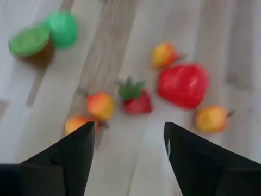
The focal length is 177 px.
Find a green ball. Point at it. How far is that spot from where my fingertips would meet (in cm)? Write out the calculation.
Where the fingertips would meet: at (130, 128), depth ≈ 10.9 cm
Green ball: at (61, 27), depth ≈ 21.7 cm
Forward = object depth − fingertip depth = 21.7 − 10.9 = 10.8 cm
Right of the fingertips ≈ -7.4 cm
Down from the fingertips ≈ -10.6 cm
Straight-line distance = √(forward² + right² + down²) = √(10.8² + (-7.4)² + (-10.6)²) = 16.8 cm
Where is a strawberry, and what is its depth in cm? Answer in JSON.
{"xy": [135, 99], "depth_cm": 18.6}
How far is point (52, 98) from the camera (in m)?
0.214
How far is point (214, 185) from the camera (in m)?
0.061
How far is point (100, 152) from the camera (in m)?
0.198
